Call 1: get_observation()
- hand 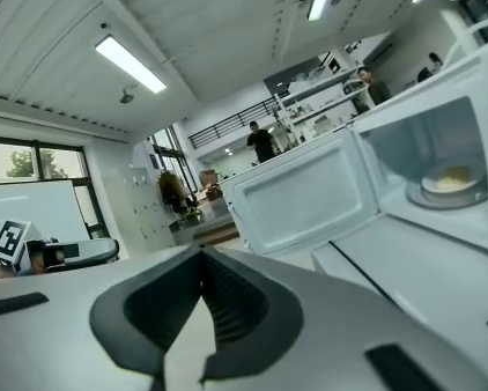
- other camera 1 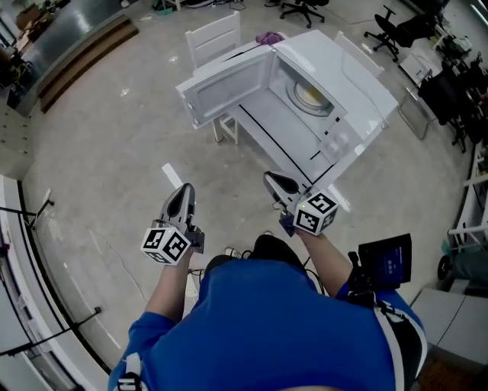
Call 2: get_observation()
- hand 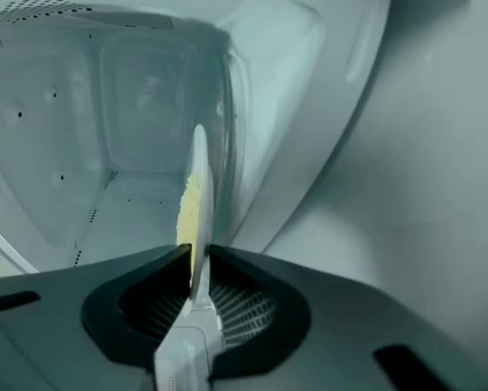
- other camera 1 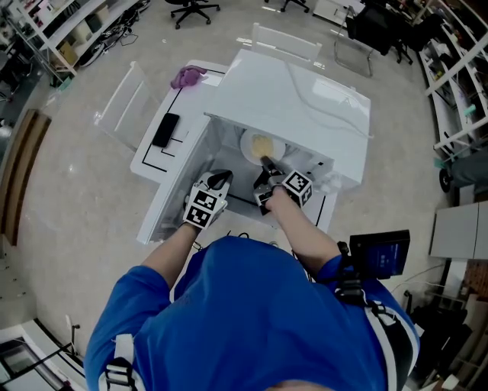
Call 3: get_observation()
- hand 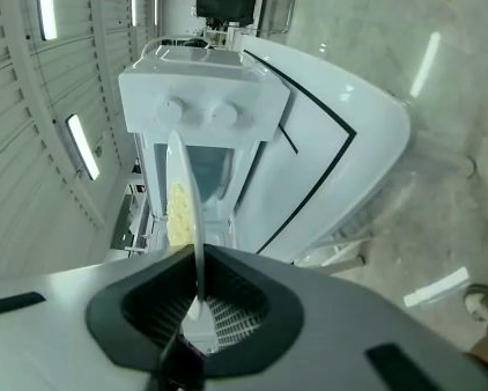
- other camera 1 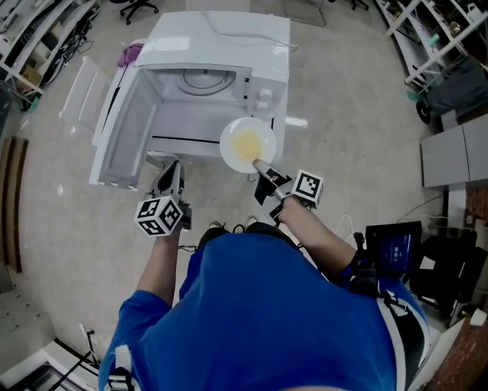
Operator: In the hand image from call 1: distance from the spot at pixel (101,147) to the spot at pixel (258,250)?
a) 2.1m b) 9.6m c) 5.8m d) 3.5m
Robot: d) 3.5m
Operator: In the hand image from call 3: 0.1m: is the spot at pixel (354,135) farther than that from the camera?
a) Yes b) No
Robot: a) Yes
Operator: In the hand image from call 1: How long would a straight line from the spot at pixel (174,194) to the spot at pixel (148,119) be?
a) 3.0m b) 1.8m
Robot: b) 1.8m
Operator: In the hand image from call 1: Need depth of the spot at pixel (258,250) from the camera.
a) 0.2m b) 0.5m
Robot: b) 0.5m
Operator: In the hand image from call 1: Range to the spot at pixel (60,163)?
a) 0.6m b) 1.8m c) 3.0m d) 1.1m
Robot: b) 1.8m
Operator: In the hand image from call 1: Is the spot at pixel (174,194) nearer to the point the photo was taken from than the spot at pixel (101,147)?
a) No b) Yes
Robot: a) No
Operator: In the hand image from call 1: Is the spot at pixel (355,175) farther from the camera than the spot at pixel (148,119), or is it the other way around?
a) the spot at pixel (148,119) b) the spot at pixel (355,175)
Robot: a) the spot at pixel (148,119)
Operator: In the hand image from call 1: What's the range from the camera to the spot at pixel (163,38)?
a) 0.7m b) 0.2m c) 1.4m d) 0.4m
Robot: c) 1.4m
